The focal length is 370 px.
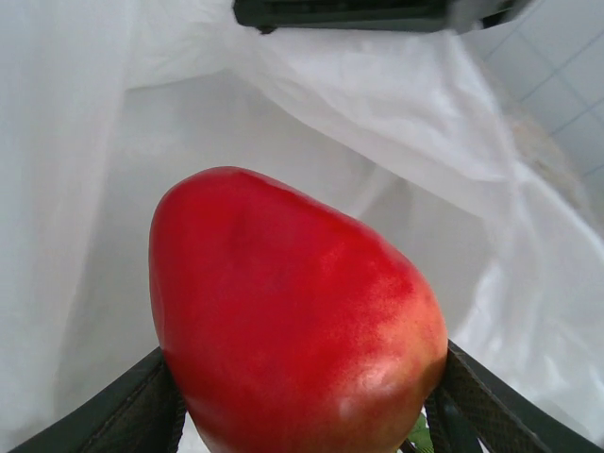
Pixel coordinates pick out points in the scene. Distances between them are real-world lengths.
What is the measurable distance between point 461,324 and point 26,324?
27.7 cm

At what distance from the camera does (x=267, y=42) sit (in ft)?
0.495

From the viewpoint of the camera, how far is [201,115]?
0.278m

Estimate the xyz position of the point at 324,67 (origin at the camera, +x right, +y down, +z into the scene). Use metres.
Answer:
(0.009, -0.063, 0.146)

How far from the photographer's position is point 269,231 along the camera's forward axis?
86 mm

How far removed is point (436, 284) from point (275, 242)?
9.21 inches

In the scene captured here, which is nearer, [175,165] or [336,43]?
[336,43]

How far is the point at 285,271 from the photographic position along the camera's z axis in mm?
79

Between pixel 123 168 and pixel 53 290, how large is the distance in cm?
8.5

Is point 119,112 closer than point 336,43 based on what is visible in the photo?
No

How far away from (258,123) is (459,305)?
21.2 cm

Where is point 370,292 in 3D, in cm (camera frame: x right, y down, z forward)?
(1.5, 1.3, 7.8)

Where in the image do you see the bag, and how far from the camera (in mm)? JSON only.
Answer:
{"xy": [105, 189], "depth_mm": 227}

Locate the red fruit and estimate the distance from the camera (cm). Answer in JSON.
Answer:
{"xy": [284, 322], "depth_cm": 7.3}

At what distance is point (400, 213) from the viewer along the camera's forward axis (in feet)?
0.998

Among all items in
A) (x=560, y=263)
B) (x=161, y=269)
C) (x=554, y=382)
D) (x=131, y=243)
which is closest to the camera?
(x=161, y=269)

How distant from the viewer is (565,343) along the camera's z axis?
0.307 m

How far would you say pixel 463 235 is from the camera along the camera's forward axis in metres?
0.319

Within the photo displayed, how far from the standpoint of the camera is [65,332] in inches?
7.38
